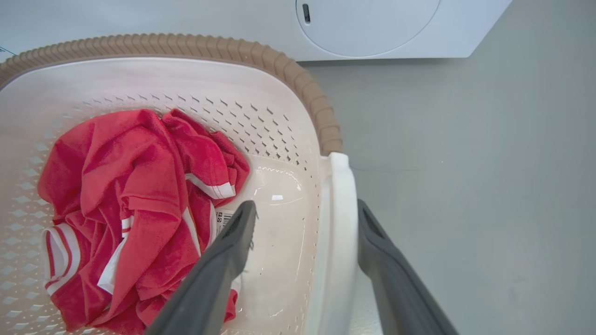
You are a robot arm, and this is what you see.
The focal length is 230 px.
[request] Along the viewing direction, how far away is pixel (378, 102)? (Unit: cm)
[reply] I'd say 24.6 centimeters.
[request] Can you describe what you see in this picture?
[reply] A light-coloured perforated basket with a tan rim holds a crumpled red garment with white trim, and it stands on a grey floor near a white object, with two dark gripper fingers at the basket's edge.
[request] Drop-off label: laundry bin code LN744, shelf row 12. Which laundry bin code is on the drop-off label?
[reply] The laundry bin code is LN744.
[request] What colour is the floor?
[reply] Grey
[request] Using depth, how far is the point at (372, 28) from pixel (244, 158)? (Unit: cm)
[reply] About 16.8 centimeters, straight-line.
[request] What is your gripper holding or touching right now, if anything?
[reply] My gripper's fingers are on either side of the basket's wall, seemingly gripping it.
[request] Estimate the camera's range to the point at (372, 28). (Unit: cm)
[reply] Depth: 19.9 centimeters.
